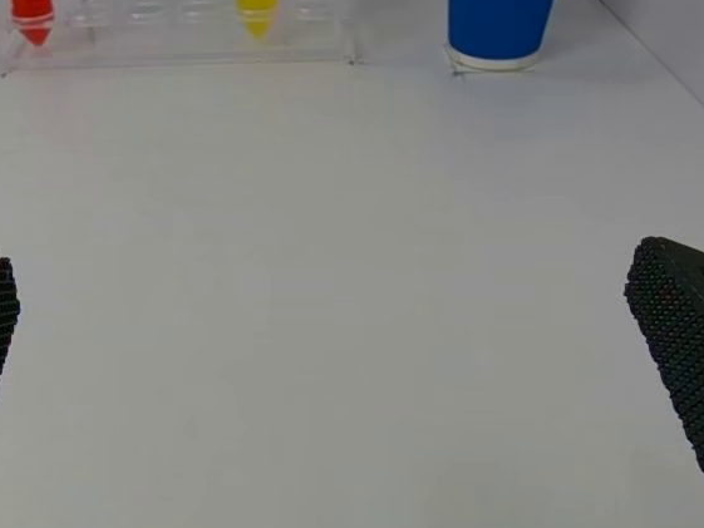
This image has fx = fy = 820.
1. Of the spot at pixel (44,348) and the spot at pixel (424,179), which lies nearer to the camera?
The spot at pixel (44,348) is closer.
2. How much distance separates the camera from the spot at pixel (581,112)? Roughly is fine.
It's about 492 millimetres away.
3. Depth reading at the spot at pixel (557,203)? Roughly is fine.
I'd estimate 412 millimetres.
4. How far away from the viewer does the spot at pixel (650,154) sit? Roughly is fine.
Approximately 455 millimetres.
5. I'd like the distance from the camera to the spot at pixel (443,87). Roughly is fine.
I'd estimate 518 millimetres.
